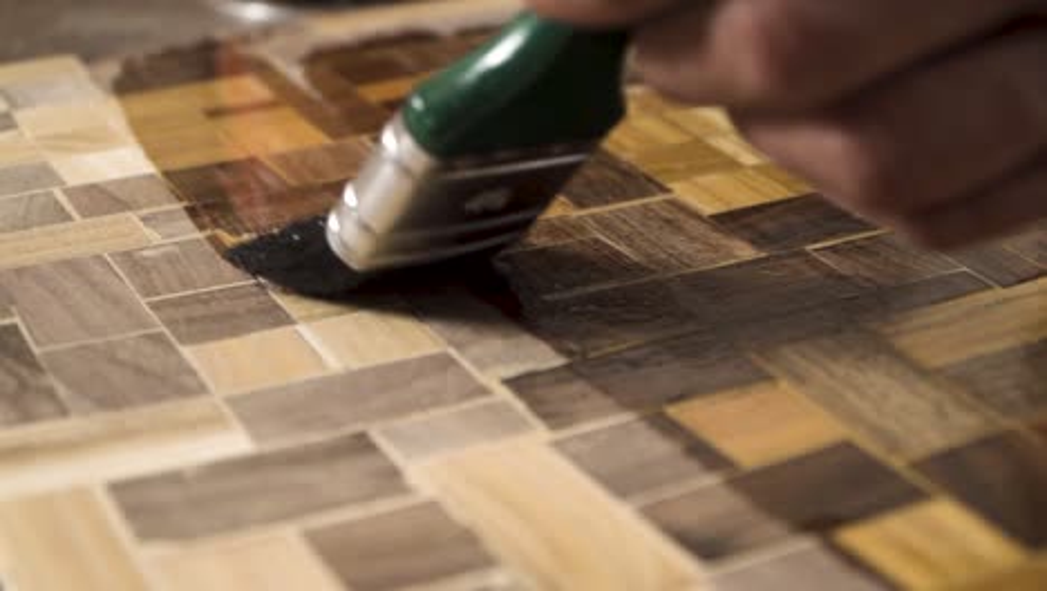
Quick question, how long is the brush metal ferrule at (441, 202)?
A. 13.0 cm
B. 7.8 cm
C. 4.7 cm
C
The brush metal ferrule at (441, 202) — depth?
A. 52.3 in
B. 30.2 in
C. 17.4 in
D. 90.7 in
C
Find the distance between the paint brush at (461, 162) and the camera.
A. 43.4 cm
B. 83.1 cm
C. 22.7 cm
A
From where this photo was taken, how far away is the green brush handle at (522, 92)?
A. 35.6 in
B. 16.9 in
B
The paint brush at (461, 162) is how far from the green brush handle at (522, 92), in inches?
0.6 in
